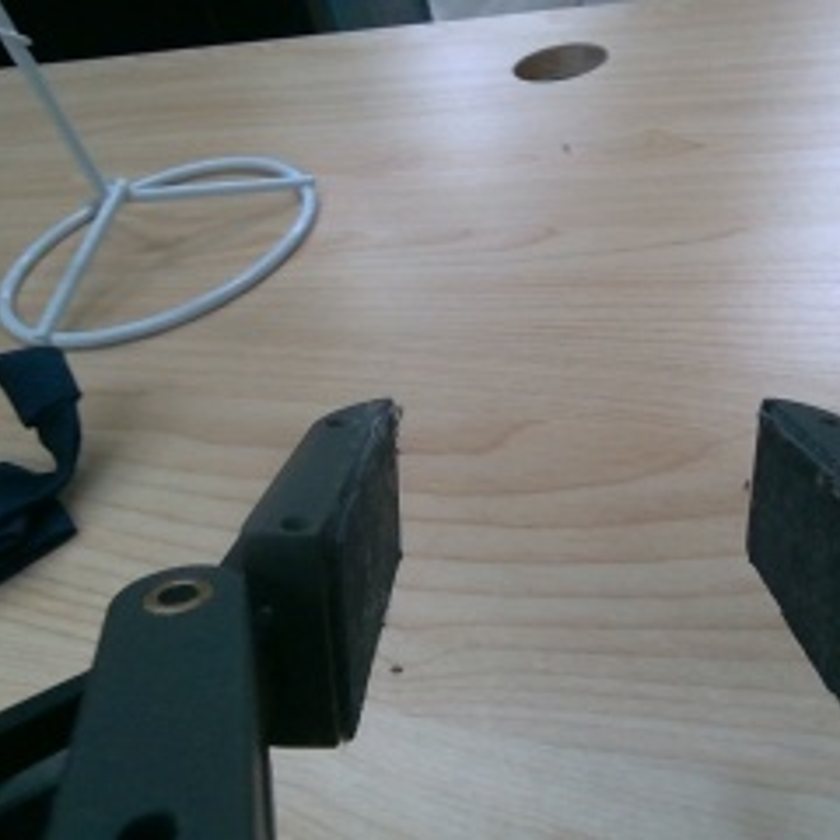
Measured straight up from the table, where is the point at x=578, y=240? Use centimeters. 0.0
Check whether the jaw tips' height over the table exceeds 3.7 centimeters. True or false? True
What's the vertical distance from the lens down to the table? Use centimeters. 14.8
